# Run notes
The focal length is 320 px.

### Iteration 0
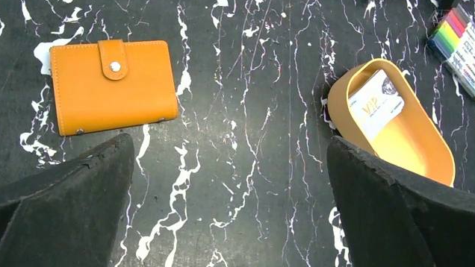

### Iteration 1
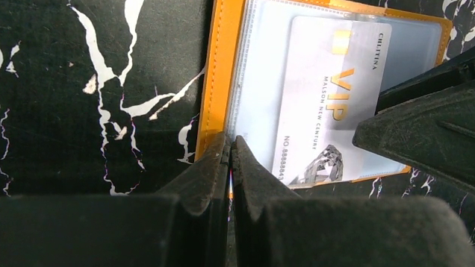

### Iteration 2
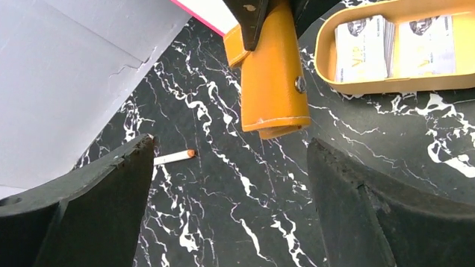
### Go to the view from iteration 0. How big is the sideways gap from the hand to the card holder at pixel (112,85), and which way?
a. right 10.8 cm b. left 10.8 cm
b

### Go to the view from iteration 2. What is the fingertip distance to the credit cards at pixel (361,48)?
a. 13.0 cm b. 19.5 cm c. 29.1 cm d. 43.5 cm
c

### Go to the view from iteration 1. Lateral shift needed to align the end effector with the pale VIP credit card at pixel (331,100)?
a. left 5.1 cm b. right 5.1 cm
b

